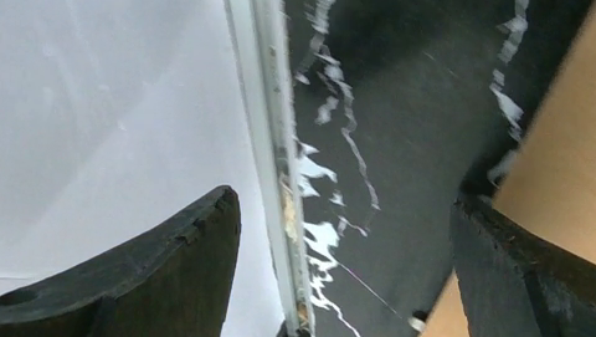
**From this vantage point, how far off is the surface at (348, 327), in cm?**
About 23.5 cm from the camera.

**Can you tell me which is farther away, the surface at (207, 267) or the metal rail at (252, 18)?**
Farther: the metal rail at (252, 18)

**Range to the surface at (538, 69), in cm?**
Roughly 10.7 cm from the viewpoint.

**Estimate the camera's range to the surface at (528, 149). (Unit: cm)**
Close to 12.0 cm.

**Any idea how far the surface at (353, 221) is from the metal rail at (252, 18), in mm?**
Close to 87 mm.

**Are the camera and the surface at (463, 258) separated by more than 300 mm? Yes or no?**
No.

